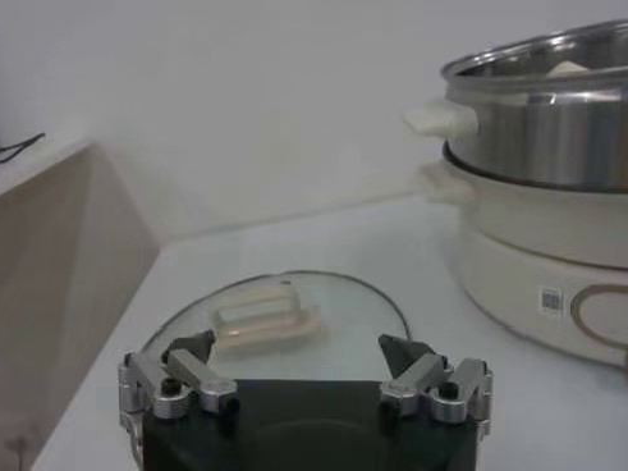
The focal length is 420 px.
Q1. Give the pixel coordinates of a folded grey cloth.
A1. Not in view

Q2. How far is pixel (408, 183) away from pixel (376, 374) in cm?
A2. ~39.3 cm

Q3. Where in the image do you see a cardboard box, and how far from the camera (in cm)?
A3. No cardboard box in view

